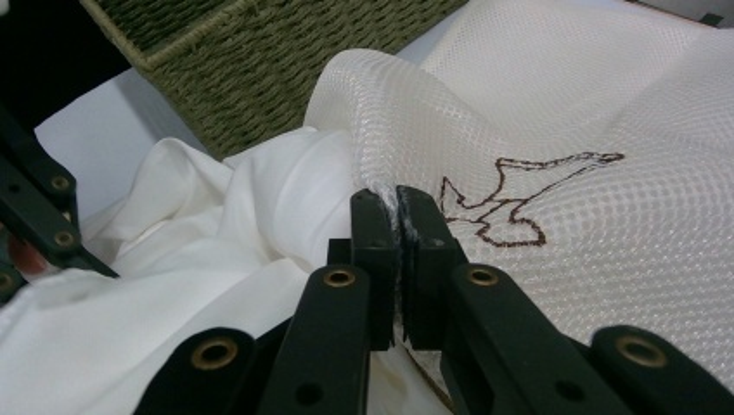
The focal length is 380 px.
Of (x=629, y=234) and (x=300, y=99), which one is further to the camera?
(x=300, y=99)

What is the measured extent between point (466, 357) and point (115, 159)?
0.416m

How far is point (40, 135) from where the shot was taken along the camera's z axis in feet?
1.404

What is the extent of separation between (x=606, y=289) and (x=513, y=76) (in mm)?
180

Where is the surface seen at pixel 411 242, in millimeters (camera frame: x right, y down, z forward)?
(10, 8, 86)

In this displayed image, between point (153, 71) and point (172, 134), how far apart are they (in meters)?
0.162

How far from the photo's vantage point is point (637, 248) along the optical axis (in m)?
0.153

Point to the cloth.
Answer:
[217, 260]

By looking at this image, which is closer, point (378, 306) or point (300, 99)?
point (378, 306)

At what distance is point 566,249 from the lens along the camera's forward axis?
0.157 meters

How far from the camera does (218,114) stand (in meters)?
0.274

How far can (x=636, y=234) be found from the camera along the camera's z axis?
15.3 centimetres

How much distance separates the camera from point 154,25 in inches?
17.34

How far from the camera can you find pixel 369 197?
0.108 metres

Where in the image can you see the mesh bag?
[589, 130]

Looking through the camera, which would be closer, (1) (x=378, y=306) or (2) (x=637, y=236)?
(1) (x=378, y=306)

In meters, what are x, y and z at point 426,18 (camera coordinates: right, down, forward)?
(0.057, -0.180, 0.357)

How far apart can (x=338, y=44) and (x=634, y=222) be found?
24.6 cm

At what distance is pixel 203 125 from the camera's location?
0.271 metres
